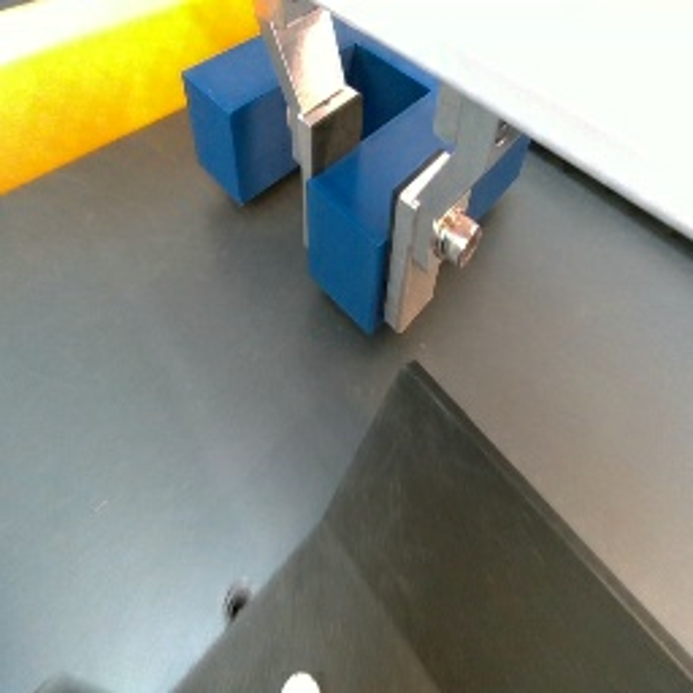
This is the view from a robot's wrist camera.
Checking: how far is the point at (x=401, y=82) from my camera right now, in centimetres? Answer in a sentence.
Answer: The distance between the lens and the point at (x=401, y=82) is 18.2 centimetres.
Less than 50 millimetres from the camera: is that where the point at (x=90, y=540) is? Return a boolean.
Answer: False
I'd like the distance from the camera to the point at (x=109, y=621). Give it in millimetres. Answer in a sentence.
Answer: The depth of the point at (x=109, y=621) is 106 millimetres.
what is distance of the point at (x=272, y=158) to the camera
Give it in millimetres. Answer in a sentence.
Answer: The depth of the point at (x=272, y=158) is 182 millimetres.
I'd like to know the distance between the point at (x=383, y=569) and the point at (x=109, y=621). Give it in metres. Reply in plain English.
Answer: Straight-line distance, the point at (x=383, y=569) to the point at (x=109, y=621): 0.070 metres.
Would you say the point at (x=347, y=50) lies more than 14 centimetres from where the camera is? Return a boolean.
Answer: True
